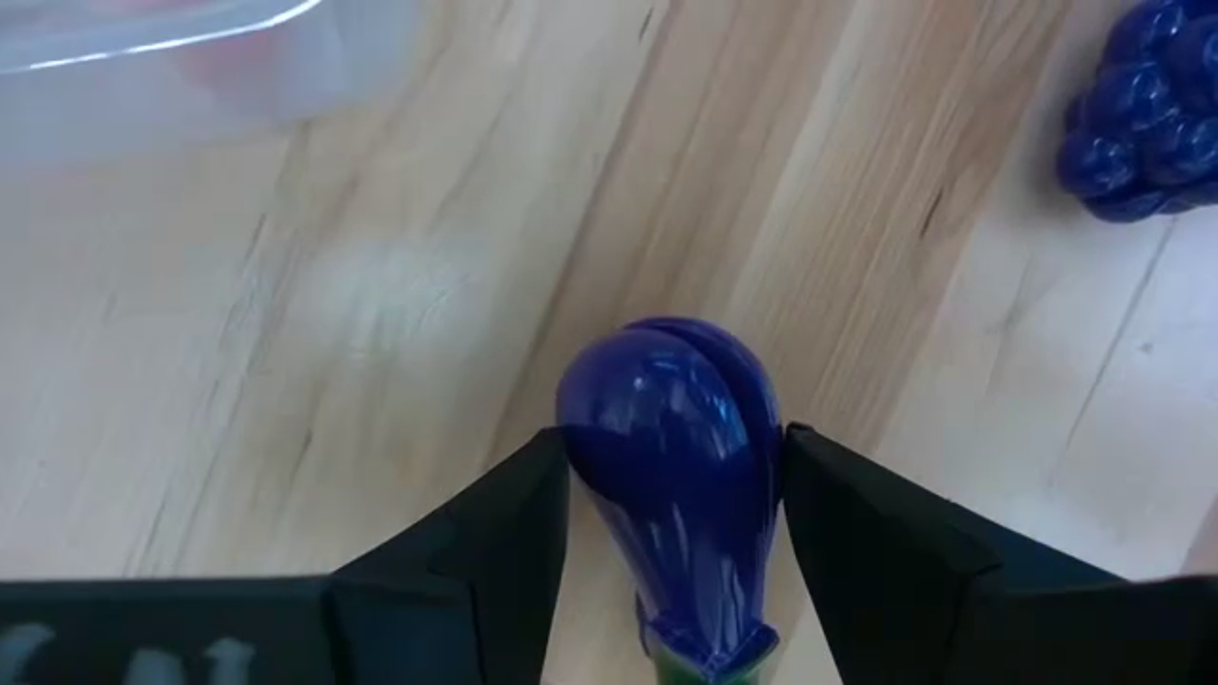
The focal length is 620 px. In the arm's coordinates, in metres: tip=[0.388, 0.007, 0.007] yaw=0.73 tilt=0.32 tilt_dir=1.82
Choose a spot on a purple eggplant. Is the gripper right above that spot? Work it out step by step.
Purple eggplant: pixel (676, 478)
Where the gripper would land: (671, 456)
Error right in the picture ≈ -0.003 m
Error up in the picture ≈ 0.000 m
Picture right, in the arm's axes = (cos(yaw), sin(yaw)) = (cos(0.73), sin(0.73)) = (0.745, 0.667)
Picture up, in the arm's axes = (-sin(yaw), cos(yaw)) = (-0.667, 0.745)
Move = error right × picture right + error up × picture up = -0.003 × (0.745, 0.667) + 0.000 × (-0.667, 0.745) = (-0.002, -0.002) m
Goal = tip + move = (0.388, 0.007) + (-0.002, -0.002) = (0.386, 0.005) m
Distance to move = √((-0.002)² + (-0.002)²) = 0.003 m
Lined up (within 0.02 m)? 0.003 < 0.02, so yes
